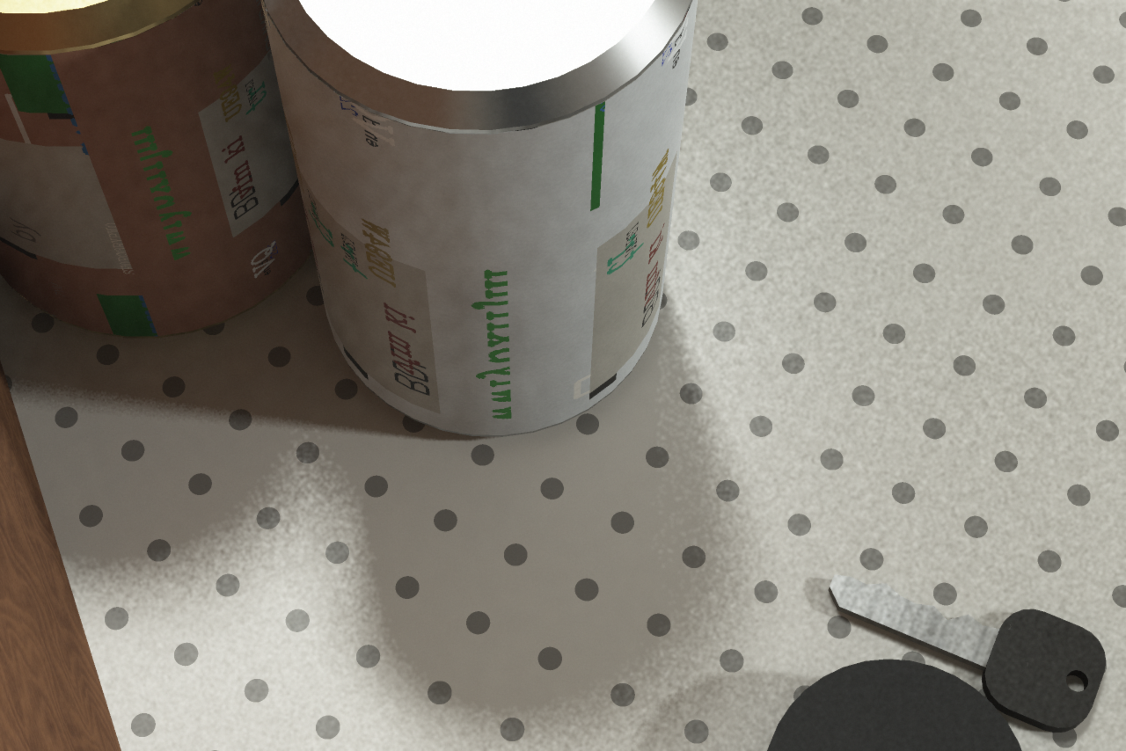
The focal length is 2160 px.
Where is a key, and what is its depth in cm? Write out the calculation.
Location: (1003, 655)
Edges: (830, 583), (1096, 692)
Size in the image = √((1096 − 830)² + (692 − 583)²) = 287 px
Physical size ≈ 5.1 cm
Distance = focal length × physical size / size in the image = 2160 × 5.1 / 287 = 38.4 cm
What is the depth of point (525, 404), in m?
0.40
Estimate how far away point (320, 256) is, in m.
0.38
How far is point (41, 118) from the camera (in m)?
0.34
